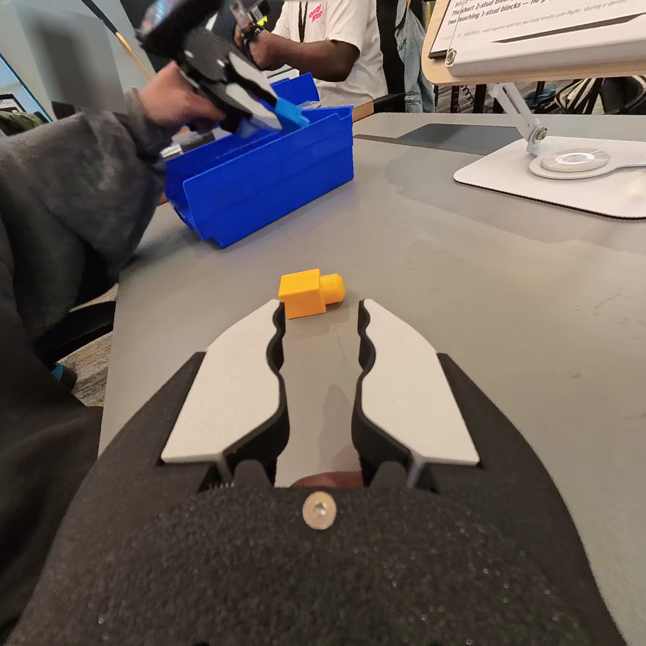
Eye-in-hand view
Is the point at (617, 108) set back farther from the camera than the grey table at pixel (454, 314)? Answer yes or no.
yes

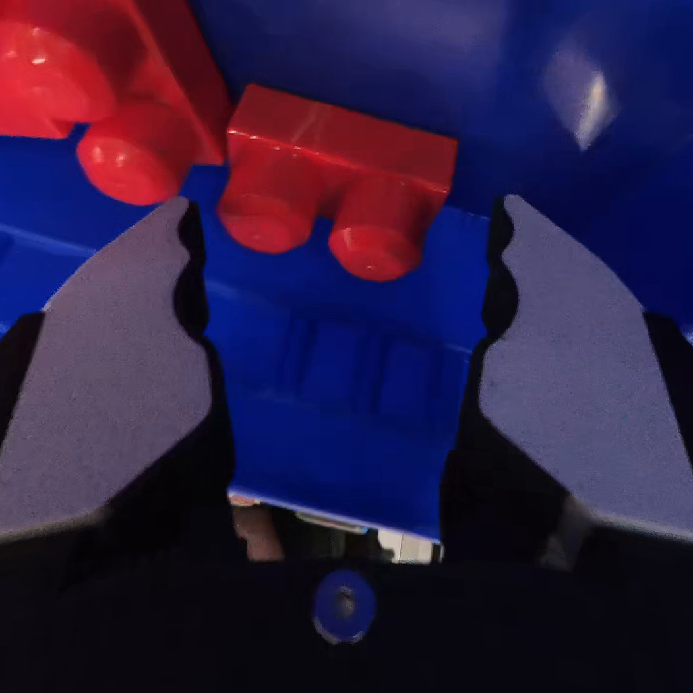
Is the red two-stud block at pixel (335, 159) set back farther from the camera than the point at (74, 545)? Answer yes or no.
yes

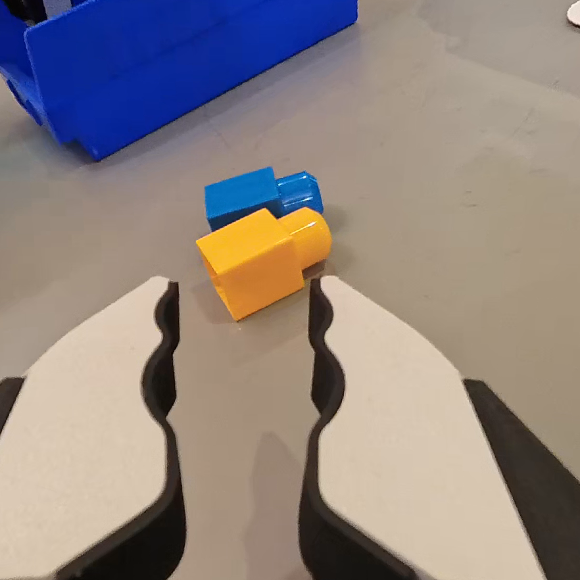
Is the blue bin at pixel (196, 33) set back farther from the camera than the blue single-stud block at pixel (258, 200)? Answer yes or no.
yes

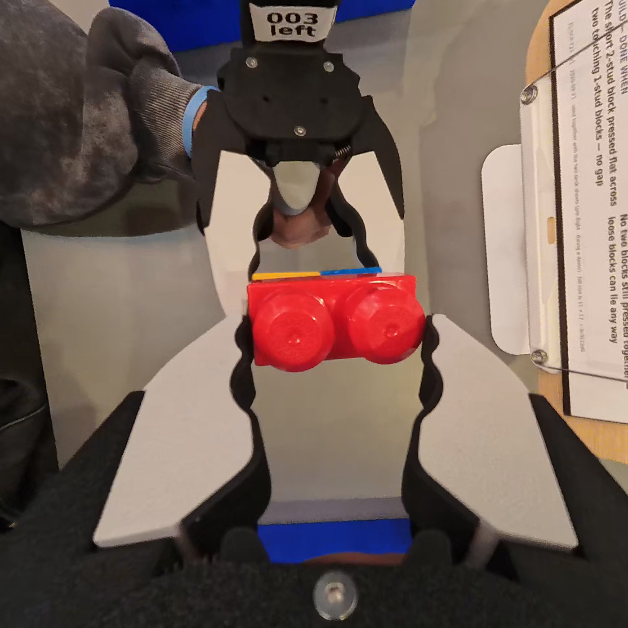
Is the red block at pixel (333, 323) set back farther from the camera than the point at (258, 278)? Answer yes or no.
no

